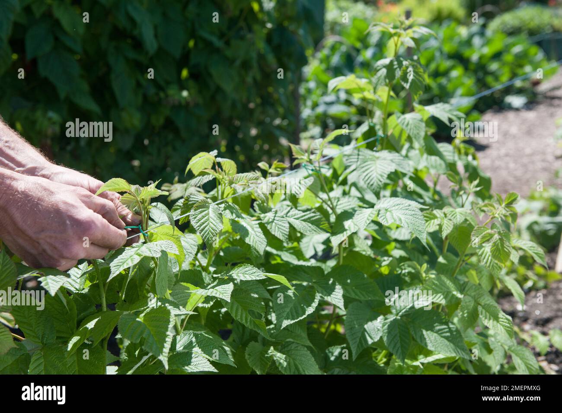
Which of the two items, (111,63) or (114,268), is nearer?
(114,268)

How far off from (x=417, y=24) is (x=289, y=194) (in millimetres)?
849

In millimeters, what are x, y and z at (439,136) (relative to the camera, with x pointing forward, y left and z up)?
(6980, -2007, 887)

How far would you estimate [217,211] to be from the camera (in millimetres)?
1359

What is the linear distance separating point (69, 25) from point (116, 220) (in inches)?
75.5

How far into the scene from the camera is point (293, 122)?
14.6 ft

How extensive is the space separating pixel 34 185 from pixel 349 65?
6.40 meters

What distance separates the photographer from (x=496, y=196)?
72.9 inches

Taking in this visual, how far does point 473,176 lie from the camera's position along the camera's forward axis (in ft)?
7.18

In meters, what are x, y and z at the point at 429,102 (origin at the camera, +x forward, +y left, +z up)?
(7.34, -1.98, 1.39)

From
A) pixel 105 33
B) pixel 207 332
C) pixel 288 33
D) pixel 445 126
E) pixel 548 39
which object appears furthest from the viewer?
pixel 548 39

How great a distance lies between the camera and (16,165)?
1.43 m

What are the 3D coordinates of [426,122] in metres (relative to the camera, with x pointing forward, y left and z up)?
(2.20, -0.58, 0.34)

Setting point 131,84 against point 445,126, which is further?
point 445,126

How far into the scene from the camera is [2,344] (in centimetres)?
107

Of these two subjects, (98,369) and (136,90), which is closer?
(98,369)

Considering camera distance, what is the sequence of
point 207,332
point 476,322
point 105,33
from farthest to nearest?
point 105,33, point 476,322, point 207,332

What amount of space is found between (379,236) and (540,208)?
316 cm

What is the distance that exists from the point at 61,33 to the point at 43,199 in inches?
79.8

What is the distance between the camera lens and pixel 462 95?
22.8 feet

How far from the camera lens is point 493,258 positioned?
1556mm

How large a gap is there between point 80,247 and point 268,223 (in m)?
0.53

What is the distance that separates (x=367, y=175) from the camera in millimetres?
1711
